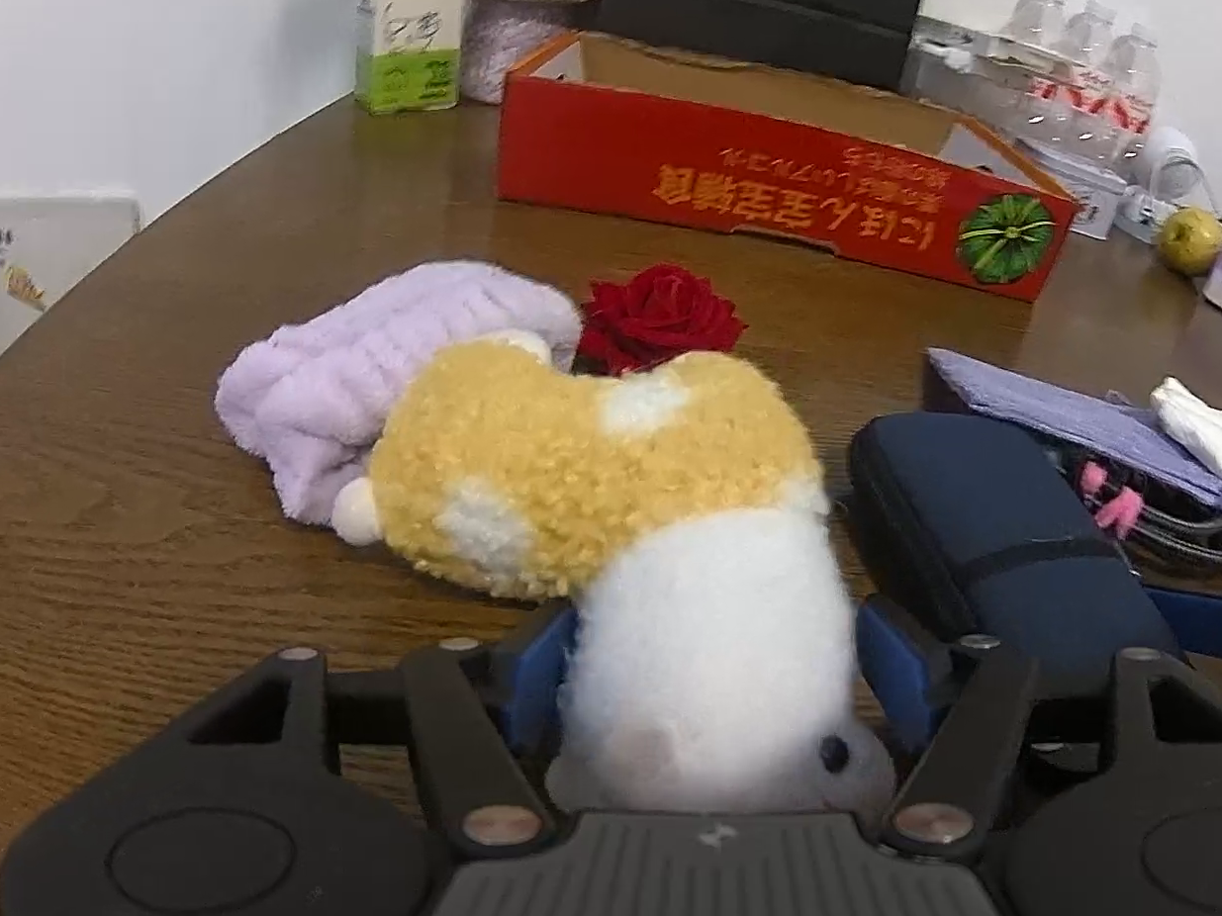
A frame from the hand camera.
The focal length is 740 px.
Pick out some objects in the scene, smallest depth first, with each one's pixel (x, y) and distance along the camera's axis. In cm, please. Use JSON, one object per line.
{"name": "lavender plush cloth", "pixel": [310, 400], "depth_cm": 16.0}
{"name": "red rose", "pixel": [665, 312], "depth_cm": 24.5}
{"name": "red cardboard box", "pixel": [597, 123], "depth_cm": 35.0}
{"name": "clear plastic bottle", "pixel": [1084, 41], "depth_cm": 61.9}
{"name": "clear plastic bottle", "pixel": [1131, 69], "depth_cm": 62.1}

